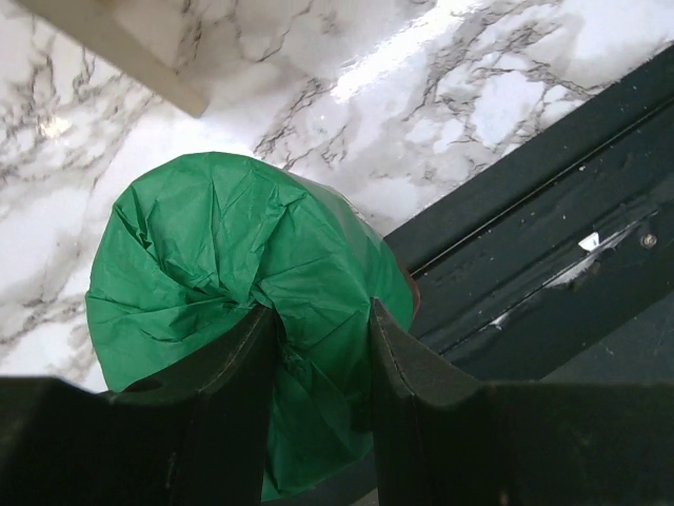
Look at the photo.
Q: So how far away from us is point 532,226 in this picture? [cm] Number only.
A: 30.4
Q: What distance separates point 445,408 from the camera? [cm] Number only.
A: 4.1
Q: How far is point 543,359 from where the picture was taken? [cm] Number only.
A: 31.7
Q: Does the gap between the lens and point 232,411 exceed 20 cm? (Y/N)
A: N
Q: If you measured from the camera, how much farther would point 39,129 be than point 318,280? [cm] Number only.
A: 15.0
Q: Camera distance of point 472,166? [cm] Number only.
A: 29.5
